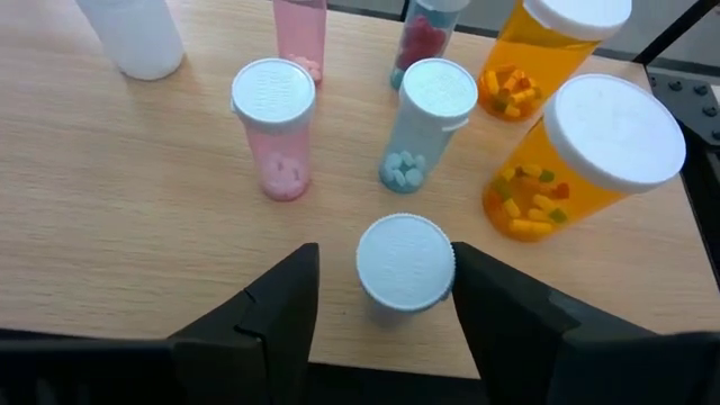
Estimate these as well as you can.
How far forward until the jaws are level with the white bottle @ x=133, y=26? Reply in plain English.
Depth-wise, along the approach, the white bottle @ x=133, y=26 lies in front of the fingers by 8.0 cm.

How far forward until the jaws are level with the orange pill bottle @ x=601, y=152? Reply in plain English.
Depth-wise, along the approach, the orange pill bottle @ x=601, y=152 lies in front of the fingers by 1.8 cm.

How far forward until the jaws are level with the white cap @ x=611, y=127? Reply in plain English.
Depth-wise, along the approach, the white cap @ x=611, y=127 lies in front of the fingers by 2.6 cm.

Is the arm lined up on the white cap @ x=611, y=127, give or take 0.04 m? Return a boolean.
False

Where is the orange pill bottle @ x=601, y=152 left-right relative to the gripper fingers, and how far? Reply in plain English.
Relative to the jaws, the side-to-side position of the orange pill bottle @ x=601, y=152 is 6.7 cm right.

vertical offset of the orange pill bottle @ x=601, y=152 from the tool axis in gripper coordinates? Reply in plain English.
The TCP, moving up or down in gripper coordinates to center on the orange pill bottle @ x=601, y=152, needs to go 3.0 cm up.

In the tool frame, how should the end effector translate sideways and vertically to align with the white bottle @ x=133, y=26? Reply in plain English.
In the gripper frame, pointing the fingers straight at the white bottle @ x=133, y=26 calls for a shift of 10.9 cm left and 7.2 cm up.

